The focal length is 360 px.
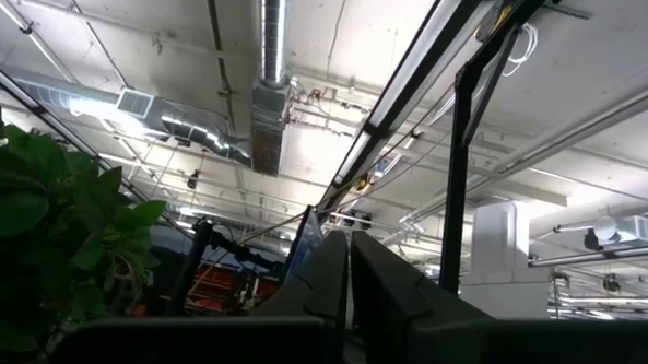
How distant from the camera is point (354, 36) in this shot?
2.34 m

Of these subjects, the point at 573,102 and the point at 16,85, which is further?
the point at 16,85

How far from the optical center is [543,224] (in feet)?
12.81

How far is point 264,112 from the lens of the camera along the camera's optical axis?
3.10m

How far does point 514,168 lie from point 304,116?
1897 mm

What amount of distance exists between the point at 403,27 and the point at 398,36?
75mm

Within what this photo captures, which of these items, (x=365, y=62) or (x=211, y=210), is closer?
(x=365, y=62)

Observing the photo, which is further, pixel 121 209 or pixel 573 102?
pixel 573 102

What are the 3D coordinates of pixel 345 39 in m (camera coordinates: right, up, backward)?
(0.145, 0.954, -2.384)

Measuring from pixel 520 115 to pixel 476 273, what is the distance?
1.62 metres

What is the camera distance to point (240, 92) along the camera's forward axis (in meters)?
3.21

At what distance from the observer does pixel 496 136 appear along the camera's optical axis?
2.94 meters

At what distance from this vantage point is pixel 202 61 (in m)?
2.94

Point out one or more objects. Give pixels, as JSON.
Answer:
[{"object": "ceiling", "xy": [409, 189]}]

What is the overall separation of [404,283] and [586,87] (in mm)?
2835

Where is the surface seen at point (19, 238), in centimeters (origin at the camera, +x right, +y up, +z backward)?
(-17.8, -3.3, -20.0)

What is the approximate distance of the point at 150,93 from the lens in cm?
356.7

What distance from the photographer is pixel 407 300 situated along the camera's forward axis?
6.4cm
